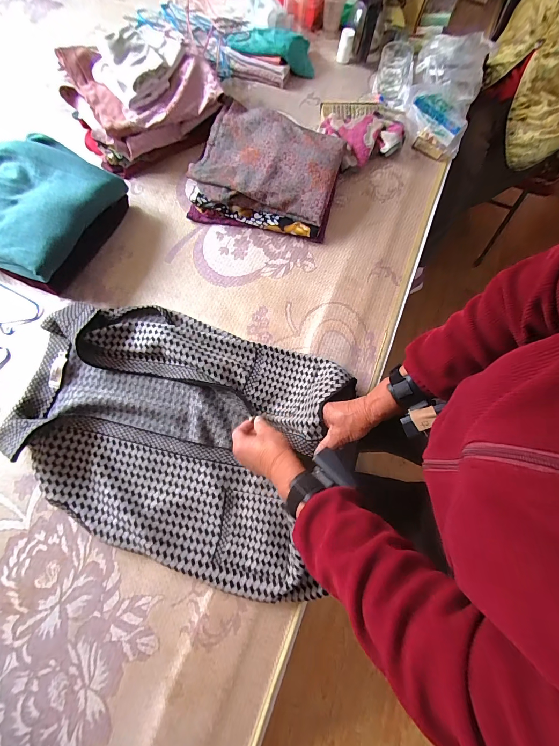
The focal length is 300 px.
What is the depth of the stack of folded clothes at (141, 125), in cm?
73.3
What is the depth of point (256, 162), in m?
0.673
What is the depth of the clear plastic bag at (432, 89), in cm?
78.1
